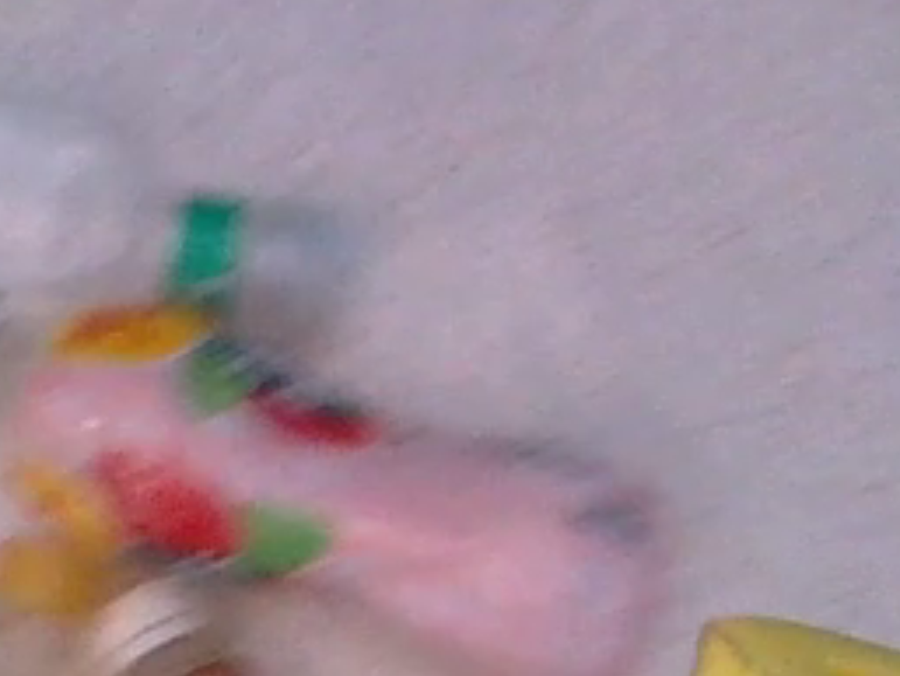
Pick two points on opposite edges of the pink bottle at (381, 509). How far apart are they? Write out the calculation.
Real size ≈ 16.7 cm
Endpoints: (21, 371), (645, 611)
Size in the image = √((645 - 21)² + (611 - 371)²) = 669 px
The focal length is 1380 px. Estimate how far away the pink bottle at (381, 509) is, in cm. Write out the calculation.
Depth = focal length · real size / size in the image = 1380 · 16.7 / 669 = 34.4 cm
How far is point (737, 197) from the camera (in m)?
0.44
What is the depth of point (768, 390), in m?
0.41
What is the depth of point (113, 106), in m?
0.47
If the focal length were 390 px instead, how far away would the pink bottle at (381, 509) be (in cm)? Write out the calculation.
Depth = focal length · real size / size in the image = 390 · 16.7 / 669 = 9.7 cm
